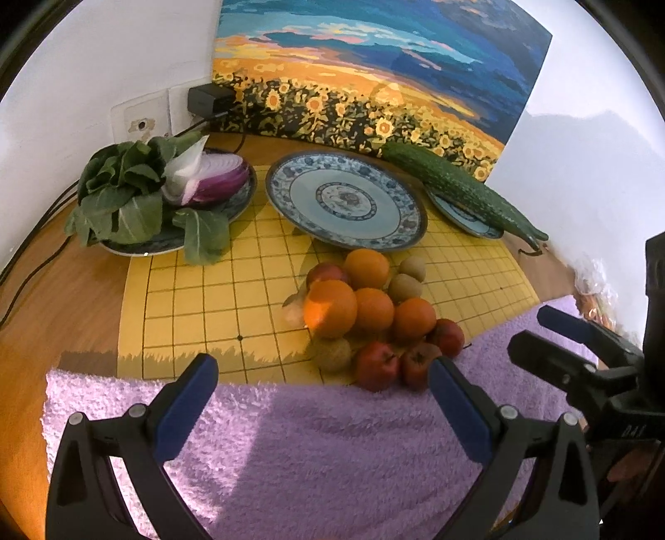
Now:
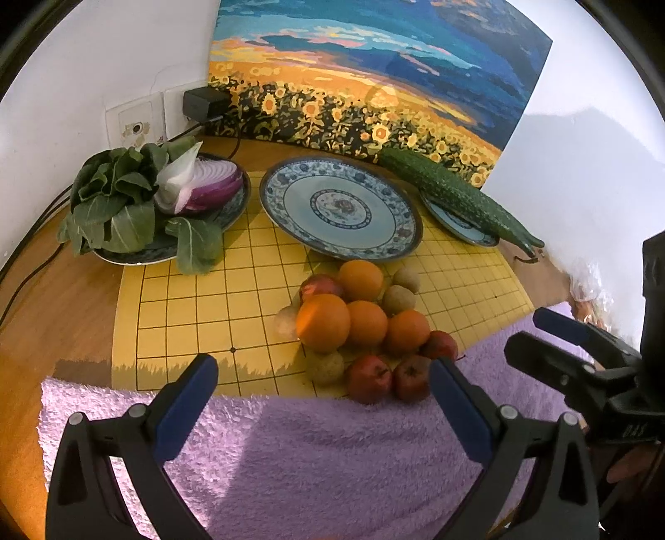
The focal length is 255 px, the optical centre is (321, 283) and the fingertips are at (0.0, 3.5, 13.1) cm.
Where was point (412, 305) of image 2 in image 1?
[418, 293]
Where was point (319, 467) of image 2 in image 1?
[326, 455]
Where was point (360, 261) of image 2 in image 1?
[365, 251]
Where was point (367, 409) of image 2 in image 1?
[374, 396]
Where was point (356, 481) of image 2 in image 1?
[363, 470]
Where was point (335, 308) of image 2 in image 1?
[342, 296]
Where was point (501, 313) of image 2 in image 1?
[507, 304]
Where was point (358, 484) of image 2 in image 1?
[365, 473]
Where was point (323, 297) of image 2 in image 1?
[329, 285]
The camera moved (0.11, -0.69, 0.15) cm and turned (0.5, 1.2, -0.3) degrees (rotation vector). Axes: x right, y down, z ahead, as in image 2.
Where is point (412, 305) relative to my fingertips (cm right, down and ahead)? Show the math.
Match in image 1: (418, 293)
Lens distortion: small
Without the rotation = (418, 293) rotated by (-0.5, -1.2, 0.3) degrees = (412, 296)
Disparity in y = 296 - 305 = -9 px, too small to triangulate
Estimated depth ≈ 19.1 cm
Right of the camera ≈ 7.2 cm
Down from the camera ≈ 1.7 cm
Offset = (right, down, depth) - fingertips = (7.2, 1.7, 19.1) - (0.0, 3.5, 13.1) = (7.2, -1.8, 6.0) cm
Between the fingers? no
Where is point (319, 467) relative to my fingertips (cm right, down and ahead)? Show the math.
Match in image 1: (326, 455)
Lens distortion: too large to triangulate
Estimated depth ≈ 11.9 cm
Right of the camera ≈ -0.1 cm
Down from the camera ≈ 10.6 cm
Offset = (right, down, depth) - fingertips = (-0.1, 10.6, 11.9) - (0.0, 3.5, 13.1) = (-0.1, 7.1, -1.2) cm
Between the fingers? no
